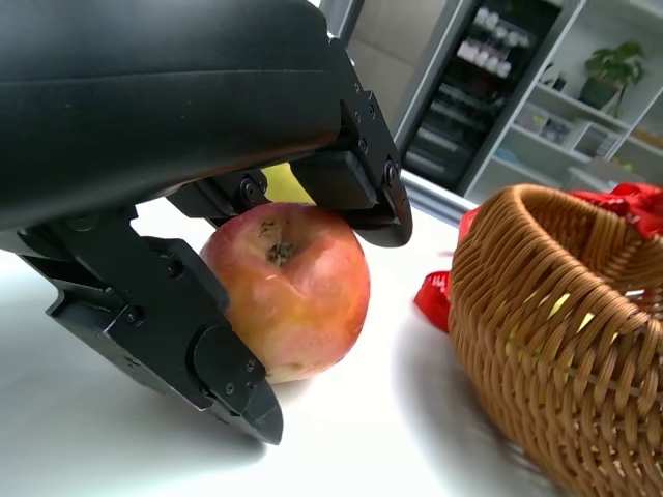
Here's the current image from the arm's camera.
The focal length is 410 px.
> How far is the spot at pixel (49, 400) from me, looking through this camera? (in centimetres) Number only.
12.6
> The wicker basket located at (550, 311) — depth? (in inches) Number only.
5.9
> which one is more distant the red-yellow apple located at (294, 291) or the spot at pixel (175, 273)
red-yellow apple located at (294, 291)
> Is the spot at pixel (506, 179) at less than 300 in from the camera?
Yes.
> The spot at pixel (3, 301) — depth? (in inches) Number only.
5.8
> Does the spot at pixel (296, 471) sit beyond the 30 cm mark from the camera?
No.
